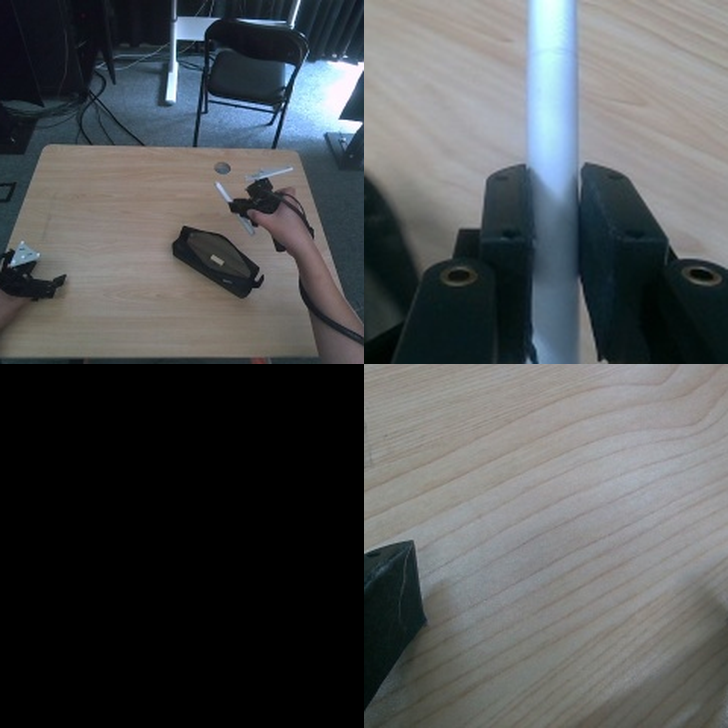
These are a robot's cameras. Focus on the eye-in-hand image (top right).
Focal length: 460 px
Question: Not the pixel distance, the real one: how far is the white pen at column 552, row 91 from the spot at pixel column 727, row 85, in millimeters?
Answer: ~218 millimeters

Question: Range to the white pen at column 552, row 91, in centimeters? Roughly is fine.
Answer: ~10 centimeters

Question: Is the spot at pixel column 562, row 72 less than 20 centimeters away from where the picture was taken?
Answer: yes

